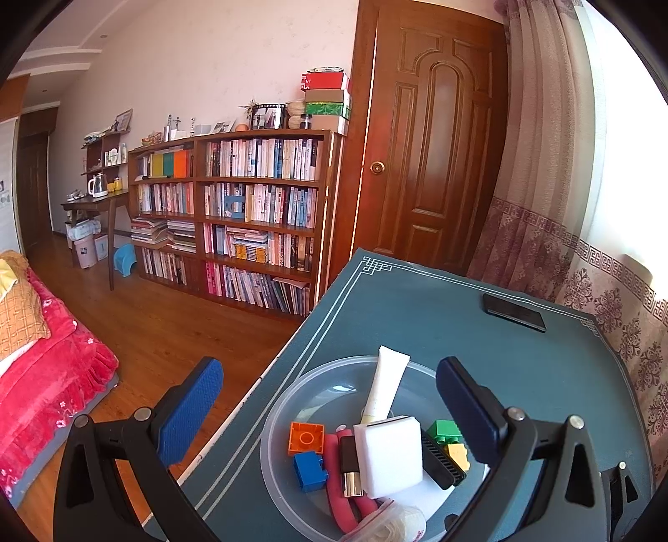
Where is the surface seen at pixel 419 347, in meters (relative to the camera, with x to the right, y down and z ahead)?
(0.135, 0.093, 0.359)

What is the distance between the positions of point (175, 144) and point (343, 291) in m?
1.529

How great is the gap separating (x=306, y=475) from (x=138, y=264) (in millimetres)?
2283

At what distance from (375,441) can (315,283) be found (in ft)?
4.101

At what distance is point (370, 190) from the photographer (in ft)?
4.136

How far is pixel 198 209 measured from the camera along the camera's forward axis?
1.366 meters

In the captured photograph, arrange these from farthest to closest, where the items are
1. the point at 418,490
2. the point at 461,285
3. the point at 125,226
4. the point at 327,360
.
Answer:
the point at 125,226 → the point at 461,285 → the point at 327,360 → the point at 418,490

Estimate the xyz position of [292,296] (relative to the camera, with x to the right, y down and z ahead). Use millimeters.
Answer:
(-217, 66, 1491)

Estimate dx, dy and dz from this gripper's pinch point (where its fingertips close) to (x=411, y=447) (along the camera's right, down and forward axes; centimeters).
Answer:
(6.0, 8.4, 2.3)

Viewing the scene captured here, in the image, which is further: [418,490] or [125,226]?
[125,226]

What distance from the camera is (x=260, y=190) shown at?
1.273m

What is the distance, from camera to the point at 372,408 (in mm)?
234

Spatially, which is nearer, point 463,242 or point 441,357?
point 441,357

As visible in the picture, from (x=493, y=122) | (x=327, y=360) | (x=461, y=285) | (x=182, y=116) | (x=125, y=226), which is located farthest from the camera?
(x=125, y=226)

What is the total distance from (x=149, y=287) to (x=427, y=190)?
2025 millimetres

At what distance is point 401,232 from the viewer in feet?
4.274

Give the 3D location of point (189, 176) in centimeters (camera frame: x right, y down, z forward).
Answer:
(-87.1, -67.6, 132.7)

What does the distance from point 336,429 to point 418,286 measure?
375 millimetres

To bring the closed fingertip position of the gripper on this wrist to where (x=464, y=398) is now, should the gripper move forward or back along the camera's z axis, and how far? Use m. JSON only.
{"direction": "back", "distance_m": 0.052}

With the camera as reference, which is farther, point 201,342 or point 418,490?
point 201,342

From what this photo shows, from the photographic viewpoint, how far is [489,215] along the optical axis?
96.1 centimetres

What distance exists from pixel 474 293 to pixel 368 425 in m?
0.472

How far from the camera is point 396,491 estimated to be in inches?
5.44

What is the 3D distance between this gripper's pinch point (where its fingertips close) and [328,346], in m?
0.226

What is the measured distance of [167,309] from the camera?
1.470 metres

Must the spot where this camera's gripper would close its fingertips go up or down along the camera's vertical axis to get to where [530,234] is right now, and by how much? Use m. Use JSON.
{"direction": "up", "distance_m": 0.208}

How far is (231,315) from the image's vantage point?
4.991 feet
